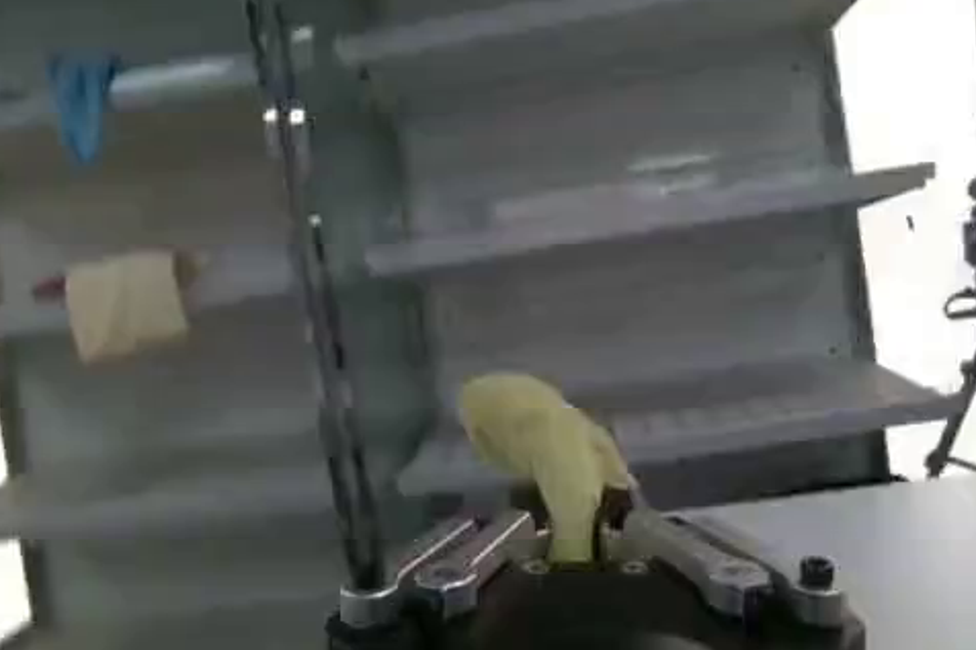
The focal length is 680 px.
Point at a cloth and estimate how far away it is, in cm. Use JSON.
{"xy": [122, 290], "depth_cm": 108.3}
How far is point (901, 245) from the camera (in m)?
1.44
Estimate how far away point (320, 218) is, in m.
0.97
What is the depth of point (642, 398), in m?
1.30
